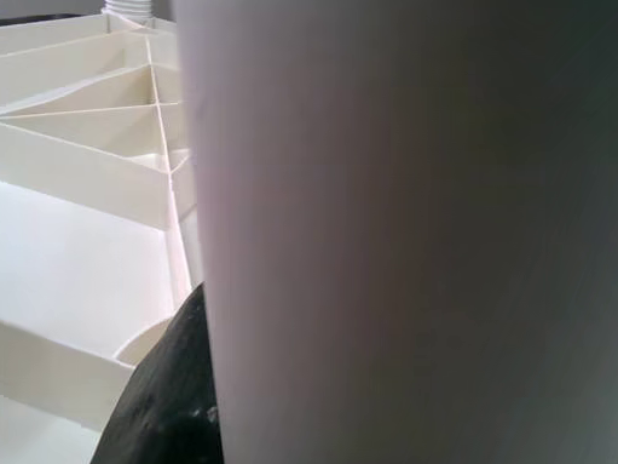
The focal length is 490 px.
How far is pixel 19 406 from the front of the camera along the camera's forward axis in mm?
135

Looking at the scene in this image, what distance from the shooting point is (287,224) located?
53 millimetres

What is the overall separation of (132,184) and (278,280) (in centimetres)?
20.7

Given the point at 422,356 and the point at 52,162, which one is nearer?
the point at 422,356

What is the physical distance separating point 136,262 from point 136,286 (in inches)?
0.68

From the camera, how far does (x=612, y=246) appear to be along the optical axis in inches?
1.96

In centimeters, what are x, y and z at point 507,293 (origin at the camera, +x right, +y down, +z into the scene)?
(2.1, 0.7, 5.2)

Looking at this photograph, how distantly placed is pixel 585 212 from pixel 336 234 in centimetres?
2.5

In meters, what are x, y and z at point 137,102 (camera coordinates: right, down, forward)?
(-0.125, -0.094, 0.350)

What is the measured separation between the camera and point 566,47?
4.3cm

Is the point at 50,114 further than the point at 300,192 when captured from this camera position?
Yes

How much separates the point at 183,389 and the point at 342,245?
0.031m

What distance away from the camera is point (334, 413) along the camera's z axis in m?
0.061

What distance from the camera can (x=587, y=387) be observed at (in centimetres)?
5.8

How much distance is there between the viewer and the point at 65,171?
0.241m

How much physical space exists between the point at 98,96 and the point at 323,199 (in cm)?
32.4

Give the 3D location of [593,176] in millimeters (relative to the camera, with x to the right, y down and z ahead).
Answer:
(28, -5, 47)

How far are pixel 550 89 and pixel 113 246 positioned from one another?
0.201 metres

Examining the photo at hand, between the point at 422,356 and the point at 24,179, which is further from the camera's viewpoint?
the point at 24,179

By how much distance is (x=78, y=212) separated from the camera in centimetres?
23.1

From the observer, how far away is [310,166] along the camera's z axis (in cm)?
4.9
